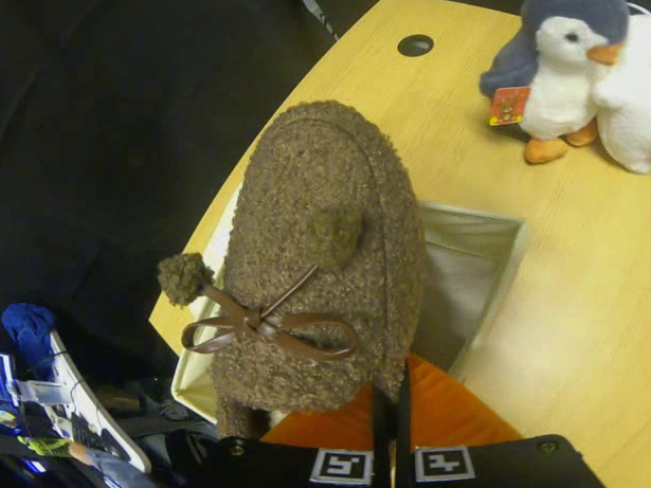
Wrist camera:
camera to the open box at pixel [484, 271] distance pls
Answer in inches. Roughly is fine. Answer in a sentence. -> The distance from the camera to the open box at pixel [484, 271] comes out to 13 inches.
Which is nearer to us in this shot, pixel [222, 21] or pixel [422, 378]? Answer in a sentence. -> Of pixel [222, 21] and pixel [422, 378], nearest the camera position is pixel [422, 378].
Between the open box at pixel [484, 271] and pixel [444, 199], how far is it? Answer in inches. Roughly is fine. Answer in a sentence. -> Between pixel [444, 199] and the open box at pixel [484, 271], the distance is 4 inches.
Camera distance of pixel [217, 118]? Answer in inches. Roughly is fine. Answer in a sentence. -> The estimated depth of pixel [217, 118] from the camera is 31 inches.
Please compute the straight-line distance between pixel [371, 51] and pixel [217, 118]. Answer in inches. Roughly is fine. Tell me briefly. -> The distance from pixel [371, 51] to pixel [217, 118] is 18 inches.
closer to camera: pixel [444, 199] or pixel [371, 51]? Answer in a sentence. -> Of pixel [444, 199] and pixel [371, 51], the one in front from the camera's view is pixel [444, 199].
